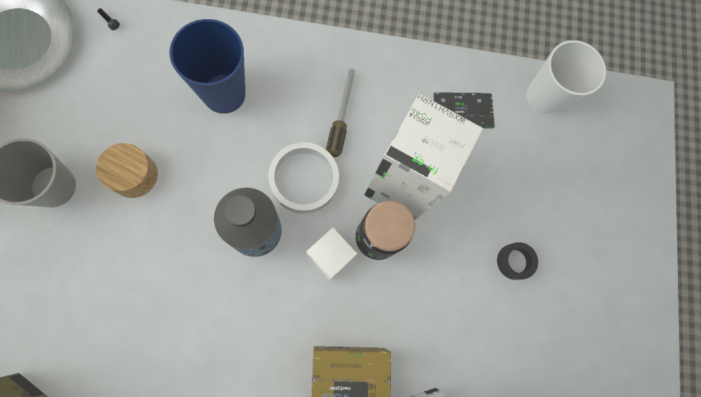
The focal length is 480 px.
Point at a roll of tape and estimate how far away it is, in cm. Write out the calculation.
Pixel: (301, 150)
Opposite edges: (303, 142), (303, 212)
Size in the image = 212 - 142 = 70 px
Physical size ≈ 9.3 cm
Distance from the camera = focal length * physical size / size in the image = 480 * 9.3 / 70 = 63.8 cm
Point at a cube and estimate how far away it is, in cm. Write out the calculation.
Pixel: (331, 253)
Opposite edges: (317, 266), (345, 240)
Size in the image = sqrt((345 - 317)^2 + (266 - 240)^2) = 38 px
Physical size ≈ 4.5 cm
Distance from the camera = focal length * physical size / size in the image = 480 * 4.5 / 38 = 56.8 cm
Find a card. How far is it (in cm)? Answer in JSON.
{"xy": [469, 106], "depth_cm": 69.1}
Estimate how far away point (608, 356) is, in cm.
63.3
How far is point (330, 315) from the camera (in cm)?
61.5
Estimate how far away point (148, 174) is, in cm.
60.0
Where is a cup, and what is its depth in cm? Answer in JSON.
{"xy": [570, 73], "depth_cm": 67.3}
